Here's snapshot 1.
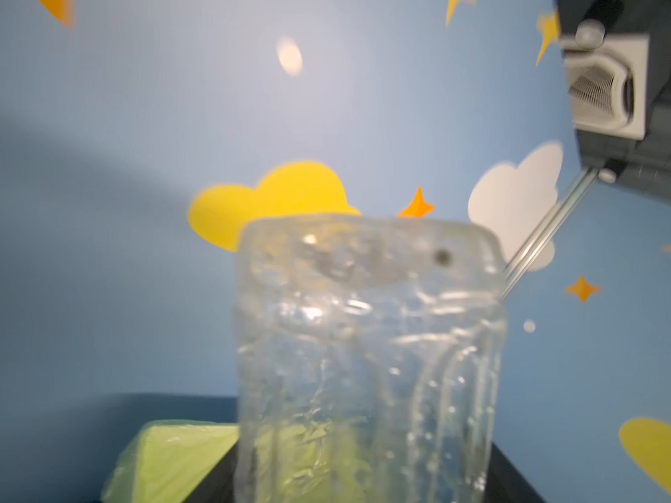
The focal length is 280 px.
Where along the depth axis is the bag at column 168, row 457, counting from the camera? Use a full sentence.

Seen from the camera, the bag at column 168, row 457 lies at a depth of 11.2 inches.

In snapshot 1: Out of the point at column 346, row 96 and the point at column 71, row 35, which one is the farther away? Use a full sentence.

Between the point at column 346, row 96 and the point at column 71, row 35, the more distant from the lens is the point at column 346, row 96.

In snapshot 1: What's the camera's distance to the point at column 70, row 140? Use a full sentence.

From the lens, the point at column 70, row 140 is about 8.5 inches away.

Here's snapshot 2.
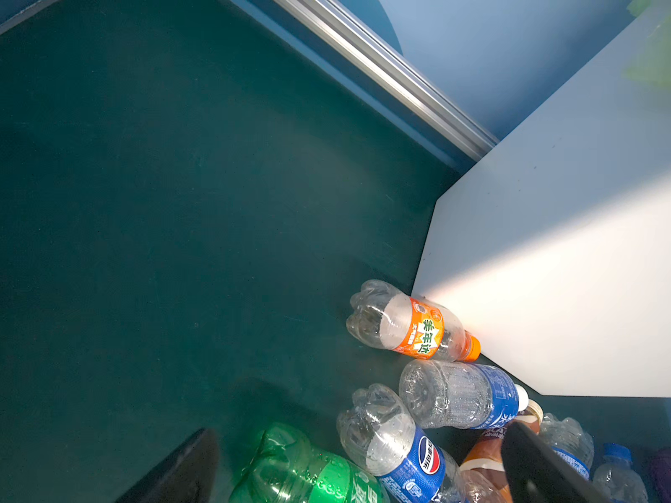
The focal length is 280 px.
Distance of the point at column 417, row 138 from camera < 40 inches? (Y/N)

Y

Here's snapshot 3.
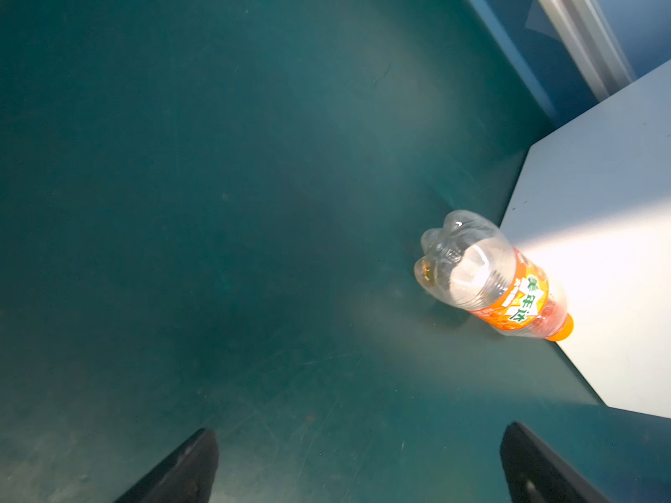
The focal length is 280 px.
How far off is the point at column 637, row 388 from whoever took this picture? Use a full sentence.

Relative to the camera, the point at column 637, row 388 sits at a depth of 9.8 inches.

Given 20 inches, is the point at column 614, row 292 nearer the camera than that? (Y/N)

Y

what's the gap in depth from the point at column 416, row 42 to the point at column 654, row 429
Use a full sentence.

The point at column 654, row 429 is more remote from the camera than the point at column 416, row 42 by 3.2 inches.

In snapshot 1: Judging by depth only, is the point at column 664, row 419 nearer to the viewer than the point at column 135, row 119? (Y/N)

N

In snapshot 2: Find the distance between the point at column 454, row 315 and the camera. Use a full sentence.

The depth of the point at column 454, row 315 is 11.2 inches.

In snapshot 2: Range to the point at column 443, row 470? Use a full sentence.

The distance from the camera to the point at column 443, row 470 is 8.7 inches.

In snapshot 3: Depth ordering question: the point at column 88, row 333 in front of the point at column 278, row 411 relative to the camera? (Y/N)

Y

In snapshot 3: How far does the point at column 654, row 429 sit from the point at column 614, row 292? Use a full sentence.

In the real scene, the point at column 614, row 292 and the point at column 654, row 429 are separated by 14.3 inches, point to point.

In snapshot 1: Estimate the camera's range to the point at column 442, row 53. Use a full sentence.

Relative to the camera, the point at column 442, row 53 sits at a depth of 12.2 inches.

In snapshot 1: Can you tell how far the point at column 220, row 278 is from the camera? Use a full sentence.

The camera is separated from the point at column 220, row 278 by 12.7 inches.

